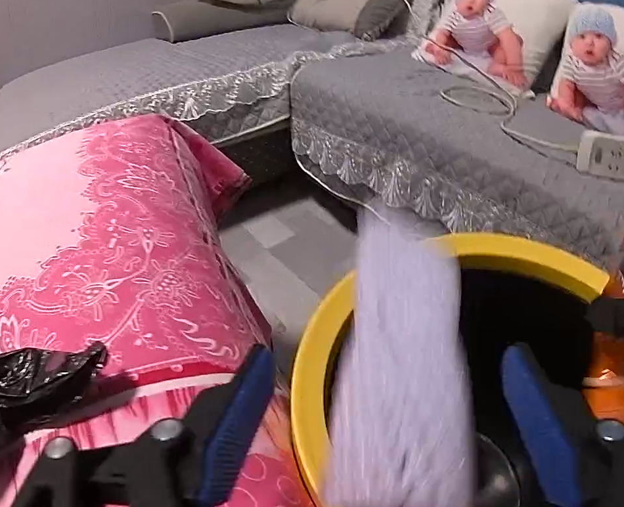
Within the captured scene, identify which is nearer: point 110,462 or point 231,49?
point 110,462

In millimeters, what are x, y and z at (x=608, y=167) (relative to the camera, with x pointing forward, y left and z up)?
(553, -509, 151)

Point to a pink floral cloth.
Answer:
[129,264]

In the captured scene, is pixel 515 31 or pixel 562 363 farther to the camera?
pixel 515 31

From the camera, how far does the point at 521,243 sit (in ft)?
0.962

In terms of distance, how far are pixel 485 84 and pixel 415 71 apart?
0.194 meters

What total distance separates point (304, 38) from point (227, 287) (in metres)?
1.244

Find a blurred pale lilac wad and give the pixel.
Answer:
(401, 382)

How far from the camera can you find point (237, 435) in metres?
0.090

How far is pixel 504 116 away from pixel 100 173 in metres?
0.776

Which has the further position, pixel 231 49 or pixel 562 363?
pixel 231 49

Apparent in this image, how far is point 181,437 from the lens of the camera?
78 mm

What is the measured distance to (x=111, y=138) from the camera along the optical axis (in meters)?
0.389

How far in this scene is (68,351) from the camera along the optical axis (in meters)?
0.188

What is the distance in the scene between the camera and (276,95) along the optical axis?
104.2 cm

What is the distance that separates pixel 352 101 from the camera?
87.4 centimetres

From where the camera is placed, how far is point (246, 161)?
3.743ft

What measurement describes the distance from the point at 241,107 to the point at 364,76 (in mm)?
329

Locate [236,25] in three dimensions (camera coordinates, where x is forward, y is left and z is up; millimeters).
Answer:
(1496, 361, 946)
